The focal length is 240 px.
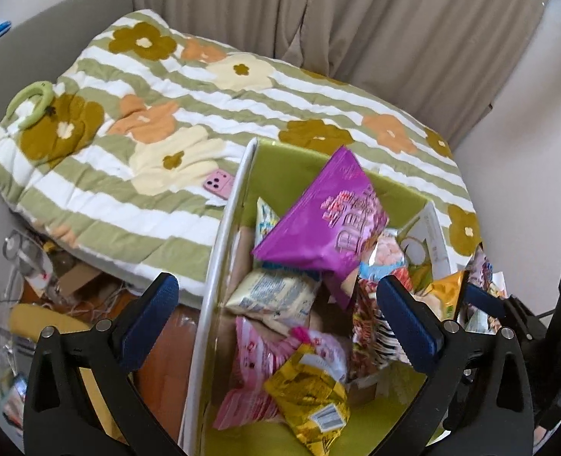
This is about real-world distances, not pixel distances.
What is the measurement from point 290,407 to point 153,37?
1.186 meters

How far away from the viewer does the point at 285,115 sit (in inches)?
30.06

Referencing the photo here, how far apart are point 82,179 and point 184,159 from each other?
28.6cm

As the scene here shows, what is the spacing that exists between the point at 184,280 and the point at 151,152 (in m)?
0.359

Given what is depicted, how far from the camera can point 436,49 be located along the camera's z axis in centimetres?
76.2

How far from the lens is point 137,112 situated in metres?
0.568

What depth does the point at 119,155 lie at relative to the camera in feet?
1.620

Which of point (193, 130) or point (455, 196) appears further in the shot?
point (455, 196)

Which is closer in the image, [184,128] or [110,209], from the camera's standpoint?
[110,209]

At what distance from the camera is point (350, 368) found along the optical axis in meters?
0.201

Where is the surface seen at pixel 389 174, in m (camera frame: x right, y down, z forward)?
(0.393, -0.186, 0.768)

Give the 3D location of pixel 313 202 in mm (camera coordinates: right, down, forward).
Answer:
(28, -22, 201)

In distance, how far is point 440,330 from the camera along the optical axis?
0.065 meters

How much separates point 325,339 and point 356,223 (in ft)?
0.421

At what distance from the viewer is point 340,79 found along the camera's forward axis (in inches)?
42.75

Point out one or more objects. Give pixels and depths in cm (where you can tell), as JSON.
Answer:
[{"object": "green ring", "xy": [30, 99]}, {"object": "flowered quilt", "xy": [187, 101], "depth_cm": 65.3}, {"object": "snack box", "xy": [218, 266], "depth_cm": 15.4}, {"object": "pink phone", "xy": [219, 184], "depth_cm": 55.5}]

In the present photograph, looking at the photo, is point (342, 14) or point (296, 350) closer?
point (296, 350)

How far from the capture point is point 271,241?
0.623 ft
